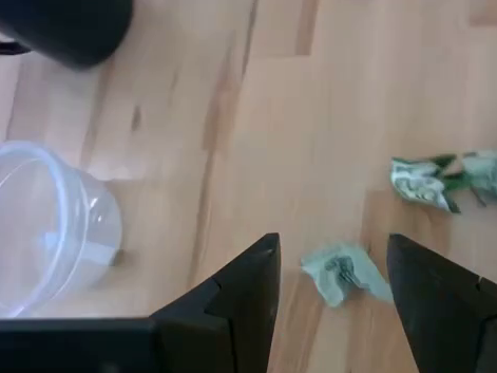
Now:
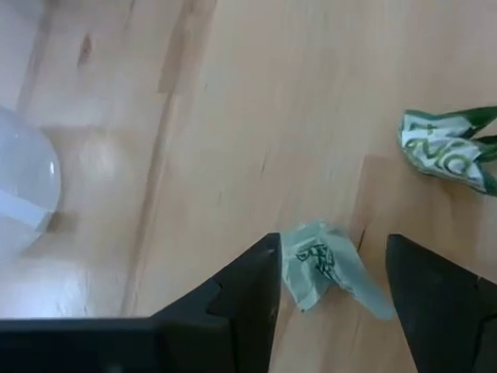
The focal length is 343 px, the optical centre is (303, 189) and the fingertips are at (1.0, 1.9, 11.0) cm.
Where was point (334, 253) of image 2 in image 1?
[351, 262]
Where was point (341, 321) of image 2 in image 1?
[360, 313]
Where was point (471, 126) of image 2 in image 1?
[437, 167]
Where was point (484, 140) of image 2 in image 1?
[448, 176]
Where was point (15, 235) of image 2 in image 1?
[91, 272]
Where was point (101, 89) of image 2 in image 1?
[152, 149]
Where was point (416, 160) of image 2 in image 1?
[402, 192]
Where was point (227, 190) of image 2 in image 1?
[263, 223]
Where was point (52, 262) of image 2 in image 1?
[120, 292]
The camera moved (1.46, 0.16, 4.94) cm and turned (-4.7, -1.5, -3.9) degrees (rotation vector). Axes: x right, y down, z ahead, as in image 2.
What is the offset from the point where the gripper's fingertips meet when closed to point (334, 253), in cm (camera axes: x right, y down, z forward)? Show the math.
Match in image 1: (351, 262)
Lens distortion: small
With the camera's turn undone = (351, 262) rotated by (4.7, 1.5, 3.9) degrees = (355, 237)
Disparity in x = 355 − 334 = 21 px
Pixels from centre = 355 − 303 = 52 px
Depth = (focal length × move right − pixels from centre × move ahead) ÷ disparity = (343 × 1.46 − 52 × 4.94) ÷ 21 = (500.78 − 256.88) ÷ 21 = 243.9 ÷ 21 = 11.6 cm
Right of the camera = (x − centre x) × depth ÷ focal length = (334 − 303) × 11.6 ÷ 343 = 1.0 cm
Down from the camera = (y − centre y) × depth ÷ focal length = (253 − 189) × 11.6 ÷ 343 = 2.2 cm
Offset = (right, down, depth) − fingertips = (1.0, 2.2, 11.6) − (1.0, 1.9, 11.0) = (0.0, 0.3, 0.6) cm
Would closing now pinch that exact spot? maybe
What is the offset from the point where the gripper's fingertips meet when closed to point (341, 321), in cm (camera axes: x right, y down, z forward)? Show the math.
Match in image 1: (360, 313)
Lens distortion: small
With the camera's turn undone = (360, 313) rotated by (4.7, 1.5, 3.9) degrees = (360, 286)
Disparity in y = 286 − 321 = -35 px
Pixels from centre = 286 − 189 = 97 px
Depth = (focal length × move down − pixels from centre × move ahead) ÷ disparity = (343 × 0.16 − 97 × 4.94) ÷ (-35) = (54.88 − 479.18) ÷ (-35) = -424.3 ÷ (-35) = 12.1 cm
Right of the camera = (x − centre x) × depth ÷ focal length = (341 − 303) × 12.1 ÷ 343 = 1.3 cm
Down from the camera = (y − centre y) × depth ÷ focal length = (321 − 189) × 12.1 ÷ 343 = 4.7 cm
Offset = (right, down, depth) − fingertips = (1.3, 4.7, 12.1) − (1.0, 1.9, 11.0) = (0.3, 2.8, 1.1) cm
Would closing now pinch that exact spot? no
